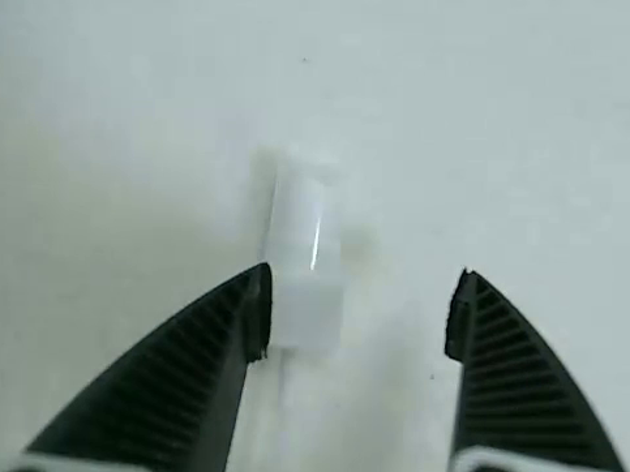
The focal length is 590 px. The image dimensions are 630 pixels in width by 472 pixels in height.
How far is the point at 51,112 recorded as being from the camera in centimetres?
16.3

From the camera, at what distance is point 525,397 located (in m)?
0.093

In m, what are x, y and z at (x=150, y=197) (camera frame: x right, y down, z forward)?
(-0.046, -0.011, 0.165)

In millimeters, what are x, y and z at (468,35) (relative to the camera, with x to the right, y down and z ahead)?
(44, -57, 168)

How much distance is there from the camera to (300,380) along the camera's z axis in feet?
0.552

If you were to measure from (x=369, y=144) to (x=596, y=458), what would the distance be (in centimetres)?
10.5

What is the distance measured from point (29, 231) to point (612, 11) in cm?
17.4

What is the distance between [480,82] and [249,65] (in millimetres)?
66

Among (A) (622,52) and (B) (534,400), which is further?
(A) (622,52)

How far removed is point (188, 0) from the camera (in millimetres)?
164

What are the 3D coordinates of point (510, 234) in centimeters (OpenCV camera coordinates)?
(5.7, -0.1, 17.1)

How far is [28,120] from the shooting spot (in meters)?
0.163

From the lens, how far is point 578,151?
6.55 inches

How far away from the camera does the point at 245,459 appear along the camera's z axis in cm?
17.1

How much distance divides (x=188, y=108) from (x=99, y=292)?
0.058m

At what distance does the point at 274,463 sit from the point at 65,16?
13.9cm

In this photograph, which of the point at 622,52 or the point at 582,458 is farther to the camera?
the point at 622,52

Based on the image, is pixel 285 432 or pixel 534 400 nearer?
pixel 534 400

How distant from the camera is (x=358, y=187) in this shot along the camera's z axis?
0.163 metres

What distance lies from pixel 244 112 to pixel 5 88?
67 millimetres

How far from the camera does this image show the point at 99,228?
165 mm
